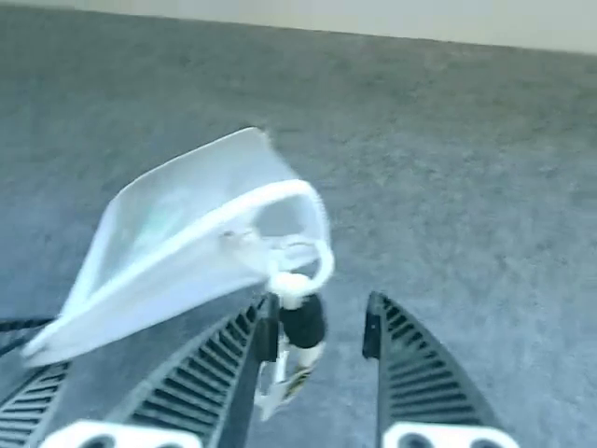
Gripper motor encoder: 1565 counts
[request] hey which is further back, the spot at (579, 243) or the spot at (554, 72)
[reply] The spot at (554, 72)
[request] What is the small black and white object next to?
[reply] It is next to the rim of a white, translucent container.
[request] Range to the spot at (300, 323) (cm)? Round it. Spell it out.
[reply] Thirteen centimetres
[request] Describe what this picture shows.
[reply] A robot gripper with dark ridged fingers is above a grey surface, near a tilted white translucent container and a small black and white object.
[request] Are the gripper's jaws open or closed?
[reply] They are open.
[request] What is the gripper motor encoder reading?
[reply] The gripper motor encoder reads 1565 counts.
